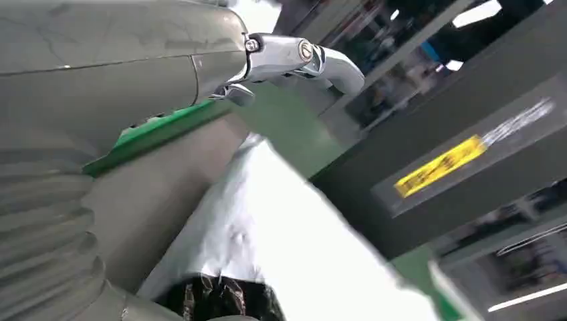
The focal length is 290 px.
How far away from the viewer does the point at (122, 277) sit, in cm? Round it. -> Around 17 centimeters.
Between the point at (196, 196) and the point at (119, 261), which is nearer the lens? -> The point at (119, 261).
The point at (119, 261) to the point at (196, 196), how far, in cm? Round it. -> Around 9 centimeters.
